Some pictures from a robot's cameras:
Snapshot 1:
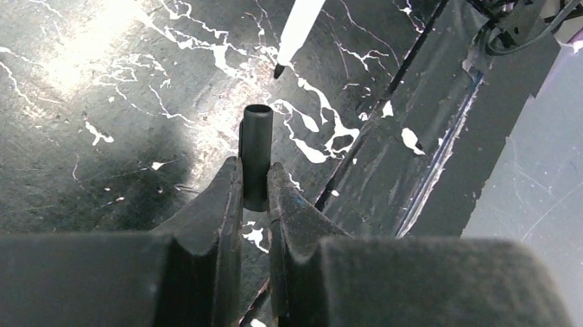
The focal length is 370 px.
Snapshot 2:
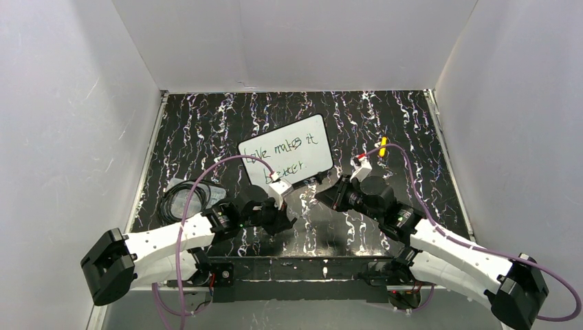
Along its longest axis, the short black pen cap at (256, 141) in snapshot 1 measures 41 mm.
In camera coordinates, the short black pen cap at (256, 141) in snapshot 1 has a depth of 142 mm.
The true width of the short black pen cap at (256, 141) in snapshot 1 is 12 mm.
